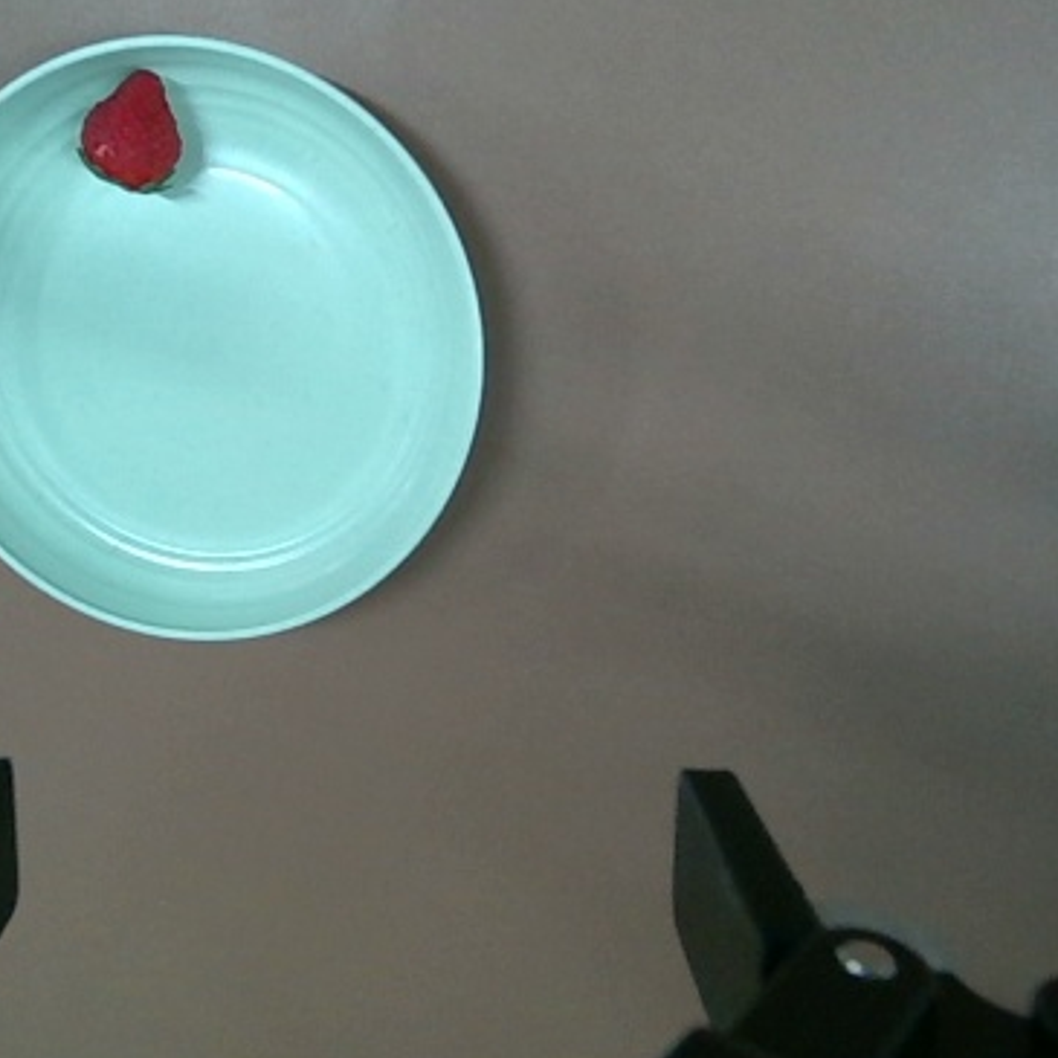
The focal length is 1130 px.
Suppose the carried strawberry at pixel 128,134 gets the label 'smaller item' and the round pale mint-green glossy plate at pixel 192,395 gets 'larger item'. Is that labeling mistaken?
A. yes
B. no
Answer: B
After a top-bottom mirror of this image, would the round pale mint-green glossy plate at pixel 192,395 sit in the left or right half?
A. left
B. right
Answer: A
